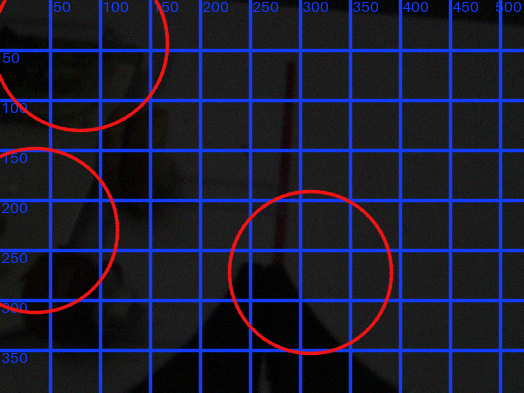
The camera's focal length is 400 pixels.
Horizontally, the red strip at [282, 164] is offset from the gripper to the right.
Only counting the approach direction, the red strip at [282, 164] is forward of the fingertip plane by 31.6 centimetres.
